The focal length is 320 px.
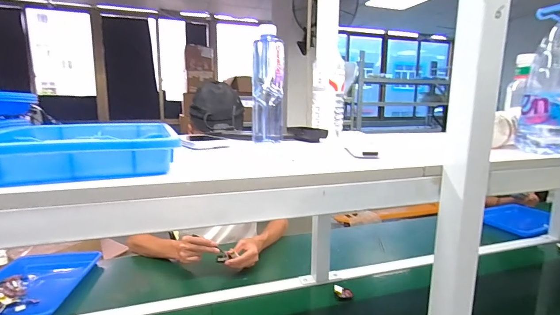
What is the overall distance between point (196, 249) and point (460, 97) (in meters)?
0.739

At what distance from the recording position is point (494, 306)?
4.205 ft

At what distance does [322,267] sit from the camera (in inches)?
34.20

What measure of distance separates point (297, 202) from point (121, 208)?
19.5 cm

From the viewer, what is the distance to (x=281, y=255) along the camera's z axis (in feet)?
3.453

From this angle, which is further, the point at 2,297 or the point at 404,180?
the point at 2,297

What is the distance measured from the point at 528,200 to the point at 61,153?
1666 mm

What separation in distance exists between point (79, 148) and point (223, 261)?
0.641 m

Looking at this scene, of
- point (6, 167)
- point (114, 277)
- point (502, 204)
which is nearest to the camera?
point (6, 167)

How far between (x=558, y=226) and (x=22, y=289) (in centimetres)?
160.8

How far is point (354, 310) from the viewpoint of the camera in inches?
33.09

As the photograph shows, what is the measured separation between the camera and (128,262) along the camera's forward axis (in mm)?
997

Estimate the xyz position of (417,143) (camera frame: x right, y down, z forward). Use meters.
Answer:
(0.241, -0.025, 0.558)

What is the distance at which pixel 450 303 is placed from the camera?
447 millimetres

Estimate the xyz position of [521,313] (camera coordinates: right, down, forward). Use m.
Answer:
(0.903, 0.582, 1.189)

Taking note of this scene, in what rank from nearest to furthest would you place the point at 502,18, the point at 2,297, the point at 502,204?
the point at 502,18
the point at 2,297
the point at 502,204

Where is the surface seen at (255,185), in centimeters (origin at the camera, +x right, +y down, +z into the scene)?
(-2.9, 3.2, 37.2)

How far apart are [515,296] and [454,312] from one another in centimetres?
105.9

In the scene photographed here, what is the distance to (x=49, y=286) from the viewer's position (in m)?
0.820

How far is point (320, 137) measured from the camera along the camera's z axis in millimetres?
662

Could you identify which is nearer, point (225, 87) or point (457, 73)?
point (457, 73)

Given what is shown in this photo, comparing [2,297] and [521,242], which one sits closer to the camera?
[2,297]

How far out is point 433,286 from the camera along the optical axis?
472 mm
